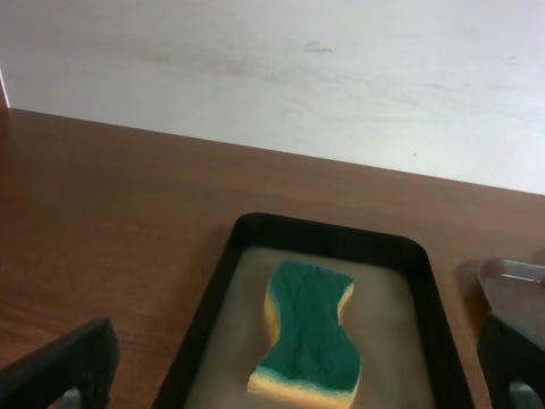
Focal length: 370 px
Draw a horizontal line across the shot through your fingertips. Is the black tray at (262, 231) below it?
No.
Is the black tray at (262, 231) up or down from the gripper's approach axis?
For pointing at the black tray at (262, 231), the required vertical shift in the tool frame is down.
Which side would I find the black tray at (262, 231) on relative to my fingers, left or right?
Left, that's it.
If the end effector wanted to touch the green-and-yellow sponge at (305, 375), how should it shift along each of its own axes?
0.2 in to the right, 5.0 in down and 3.6 in forward, gripper frame.
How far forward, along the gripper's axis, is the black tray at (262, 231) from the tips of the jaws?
10.0 in ahead.
